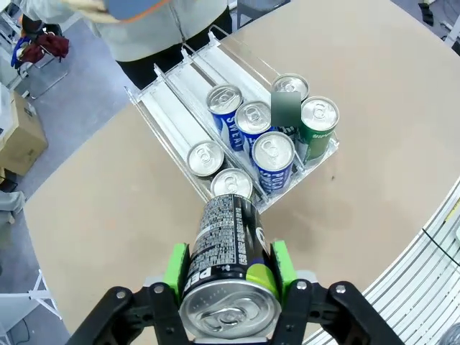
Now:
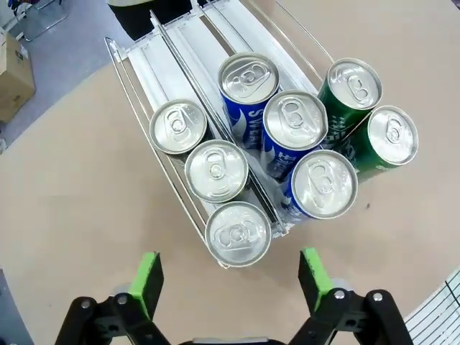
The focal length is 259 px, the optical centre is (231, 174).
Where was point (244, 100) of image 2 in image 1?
[223, 112]
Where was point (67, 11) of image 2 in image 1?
[67, 68]
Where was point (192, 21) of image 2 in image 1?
[185, 68]
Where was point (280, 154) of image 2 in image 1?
[250, 140]
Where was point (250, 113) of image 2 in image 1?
[228, 120]
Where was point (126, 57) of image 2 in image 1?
[140, 100]
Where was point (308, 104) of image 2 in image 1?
[261, 107]
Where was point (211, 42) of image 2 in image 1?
[201, 81]
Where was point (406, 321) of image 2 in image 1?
[392, 268]
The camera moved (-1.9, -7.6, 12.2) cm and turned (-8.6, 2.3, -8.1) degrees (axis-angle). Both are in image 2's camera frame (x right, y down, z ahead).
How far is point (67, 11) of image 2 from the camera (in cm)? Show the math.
Match in image 1: (67, 68)
Lens distortion: too large to triangulate
Estimated depth ≈ 162.0 cm
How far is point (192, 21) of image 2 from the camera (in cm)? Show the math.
Match in image 1: (185, 68)
Lens distortion: too large to triangulate
Estimated depth ≈ 37.7 cm
